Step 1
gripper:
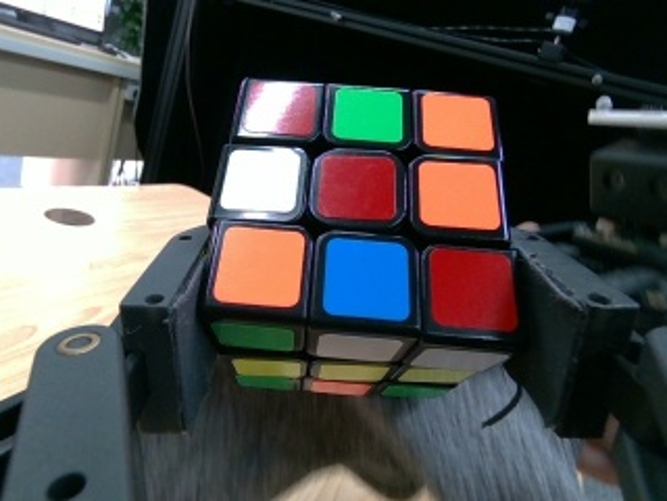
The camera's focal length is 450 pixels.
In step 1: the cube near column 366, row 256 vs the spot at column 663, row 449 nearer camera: the spot at column 663, row 449
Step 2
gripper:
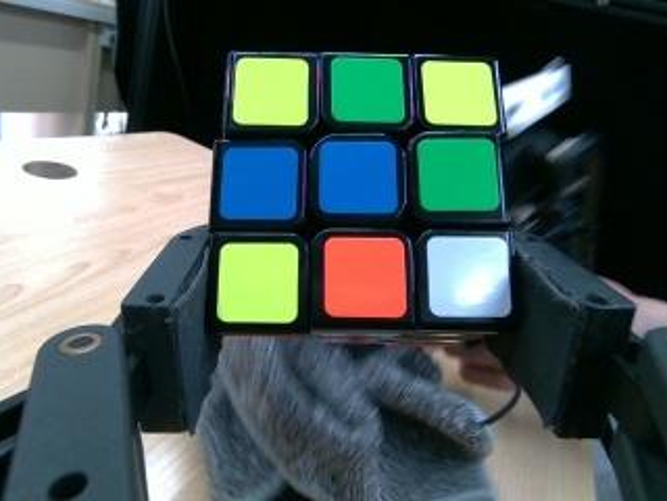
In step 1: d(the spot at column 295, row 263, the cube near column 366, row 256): 1.5 centimeters
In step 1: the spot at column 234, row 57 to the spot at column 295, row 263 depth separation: 141.4 centimeters
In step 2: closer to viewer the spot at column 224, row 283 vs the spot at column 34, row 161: the spot at column 224, row 283
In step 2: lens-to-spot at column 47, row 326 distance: 24.9 centimeters
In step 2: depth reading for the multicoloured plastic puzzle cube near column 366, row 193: 9.6 centimeters
